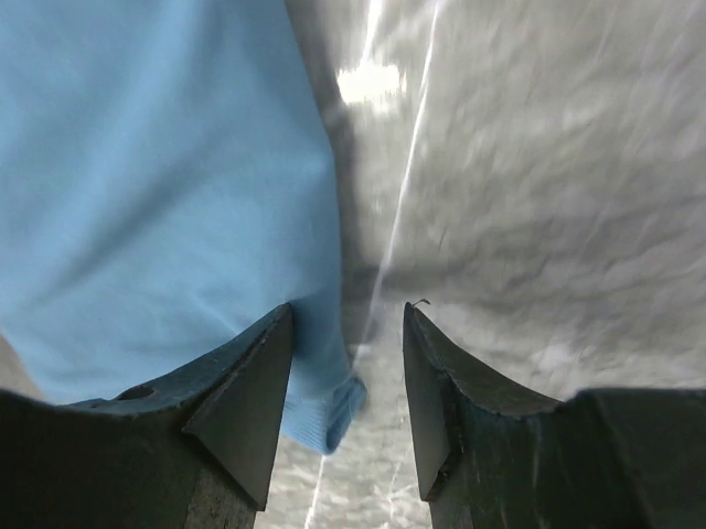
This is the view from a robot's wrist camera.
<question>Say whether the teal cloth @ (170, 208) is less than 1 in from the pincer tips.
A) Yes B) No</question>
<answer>B)</answer>
